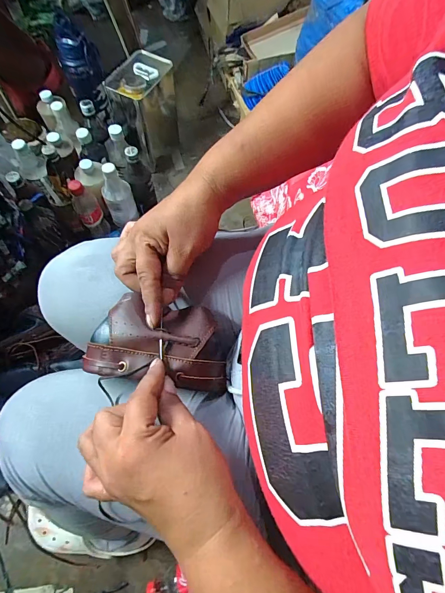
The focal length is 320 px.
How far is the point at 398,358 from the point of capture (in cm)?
12.2

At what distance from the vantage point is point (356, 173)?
6.15 inches

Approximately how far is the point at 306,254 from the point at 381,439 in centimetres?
11.5

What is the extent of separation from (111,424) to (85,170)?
26.81 inches

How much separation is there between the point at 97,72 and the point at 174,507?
0.920 meters

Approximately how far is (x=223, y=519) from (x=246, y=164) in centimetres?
26.3

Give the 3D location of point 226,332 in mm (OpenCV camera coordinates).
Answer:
(4, 38, 334)

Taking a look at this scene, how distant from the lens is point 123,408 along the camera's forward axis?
0.788ft

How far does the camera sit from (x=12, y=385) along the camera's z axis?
0.649 meters

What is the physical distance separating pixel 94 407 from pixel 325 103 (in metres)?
0.326

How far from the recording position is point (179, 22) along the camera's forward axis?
46.26 inches

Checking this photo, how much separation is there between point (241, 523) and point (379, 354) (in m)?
0.145

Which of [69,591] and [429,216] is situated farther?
[69,591]

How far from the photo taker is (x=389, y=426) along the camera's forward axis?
119 millimetres

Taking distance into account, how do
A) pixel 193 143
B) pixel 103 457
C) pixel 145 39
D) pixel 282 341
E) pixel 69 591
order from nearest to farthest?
pixel 282 341 → pixel 103 457 → pixel 69 591 → pixel 193 143 → pixel 145 39

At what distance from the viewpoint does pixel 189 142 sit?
2.976 ft

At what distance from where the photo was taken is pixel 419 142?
13.4 centimetres

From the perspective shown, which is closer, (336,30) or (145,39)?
(336,30)

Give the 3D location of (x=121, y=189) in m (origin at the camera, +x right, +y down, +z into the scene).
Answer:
(-0.233, -0.248, 0.737)

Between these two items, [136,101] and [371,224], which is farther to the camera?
[136,101]

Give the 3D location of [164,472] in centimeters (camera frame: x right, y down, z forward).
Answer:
(-3.6, 10.8, 19.6)

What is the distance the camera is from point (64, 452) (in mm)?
274

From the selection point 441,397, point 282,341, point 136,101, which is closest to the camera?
point 441,397
